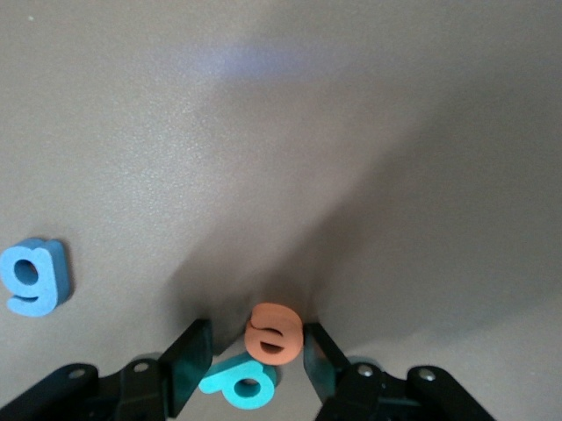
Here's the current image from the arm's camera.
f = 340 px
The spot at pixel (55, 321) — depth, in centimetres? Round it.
15

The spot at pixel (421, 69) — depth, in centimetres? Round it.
12

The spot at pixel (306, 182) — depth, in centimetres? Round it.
13

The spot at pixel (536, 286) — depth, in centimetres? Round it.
14

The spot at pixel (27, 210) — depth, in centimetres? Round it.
14

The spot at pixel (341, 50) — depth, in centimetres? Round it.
12

